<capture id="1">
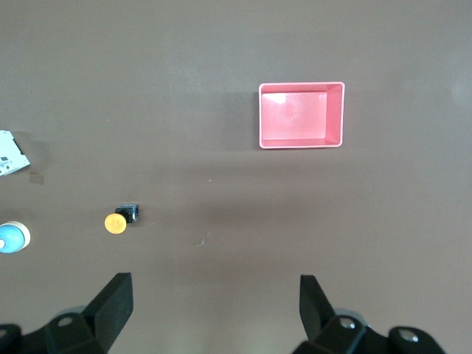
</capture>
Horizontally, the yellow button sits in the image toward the left.
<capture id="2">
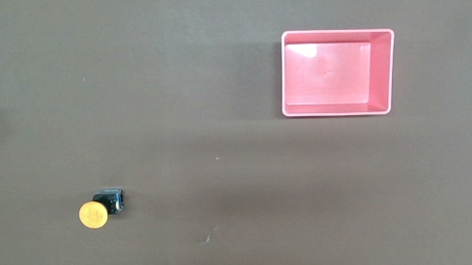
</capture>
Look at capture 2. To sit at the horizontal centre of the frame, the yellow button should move right.
